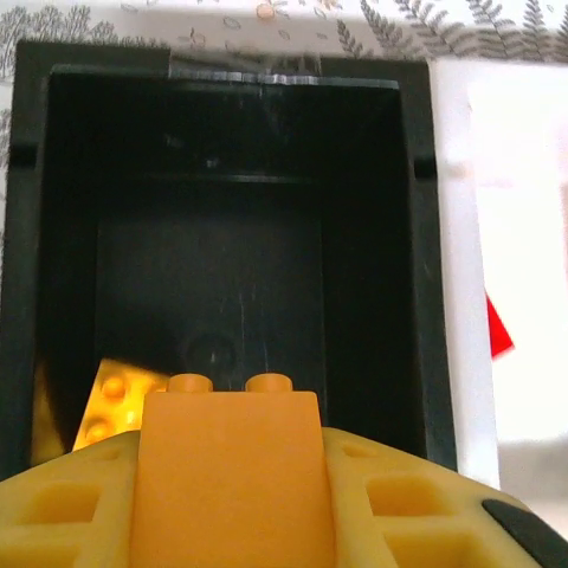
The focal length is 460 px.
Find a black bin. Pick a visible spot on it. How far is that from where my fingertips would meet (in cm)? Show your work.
Where the fingertips would meet: at (230, 453), depth ≈ 9.4 cm
Black bin: at (224, 218), depth ≈ 20.2 cm
Ahead = object depth − fingertip depth = 20.2 − 9.4 = 10.8 cm
Right of the fingertips ≈ -0.1 cm
Down from the fingertips ≈ -6.3 cm
Total distance = √(ahead² + right² + down²) = √(10.8² + (-0.1)² + (-6.3)²) = 12.5 cm
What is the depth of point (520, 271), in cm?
21.3
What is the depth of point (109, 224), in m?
0.196
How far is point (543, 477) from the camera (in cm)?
20.2
